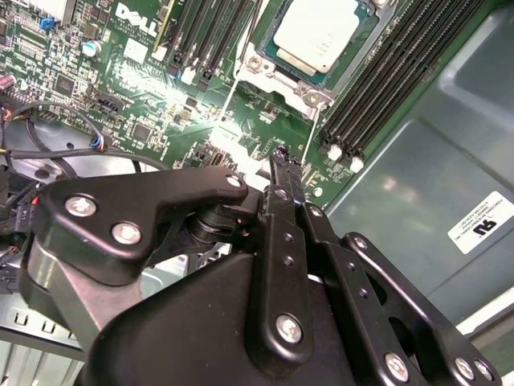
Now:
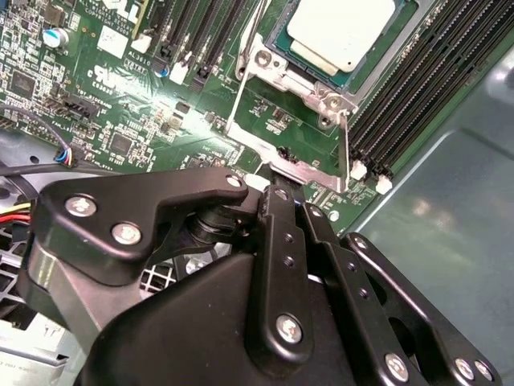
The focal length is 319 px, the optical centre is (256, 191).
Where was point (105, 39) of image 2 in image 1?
[130, 48]
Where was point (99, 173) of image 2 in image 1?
[125, 156]
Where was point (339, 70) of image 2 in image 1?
[317, 71]
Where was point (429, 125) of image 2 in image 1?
[394, 115]
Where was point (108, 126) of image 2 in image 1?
[131, 118]
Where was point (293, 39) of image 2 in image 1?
[279, 47]
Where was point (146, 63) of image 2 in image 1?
[162, 67]
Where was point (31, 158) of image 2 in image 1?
[68, 144]
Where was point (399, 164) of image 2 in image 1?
[371, 148]
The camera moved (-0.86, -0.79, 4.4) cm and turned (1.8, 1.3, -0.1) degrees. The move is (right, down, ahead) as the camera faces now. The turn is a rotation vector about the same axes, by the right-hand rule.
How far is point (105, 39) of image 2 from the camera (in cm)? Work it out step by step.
Match in image 1: (130, 48)
Lens distortion: small
Corrected for the turn = (130, 48) rotated by (-1.8, -1.3, 0.1) degrees = (124, 58)
Shift in x = 124 - 105 = 19 px
Pixels from centre = 124 - 256 = -132 px
Depth = (focal length * move right - pixels from centre * move ahead) / shift = (319 * (-0.86) - (-132) * 4.4) / 19 = (-274.34 - (-580.8)) / 19 = 306.46 / 19 = 16.1 cm
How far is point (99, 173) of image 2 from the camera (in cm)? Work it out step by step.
Match in image 1: (125, 156)
Lens distortion: small
Corrected for the turn = (125, 156) rotated by (-1.8, -1.3, 0.1) degrees = (117, 166)
Shift in x = 117 - 99 = 18 px
Pixels from centre = 117 - 256 = -139 px
Depth = (focal length * move right - pixels from centre * move ahead) / shift = (319 * (-0.86) - (-139) * 4.4) / 18 = (-274.34 - (-611.6)) / 18 = 337.26 / 18 = 18.7 cm
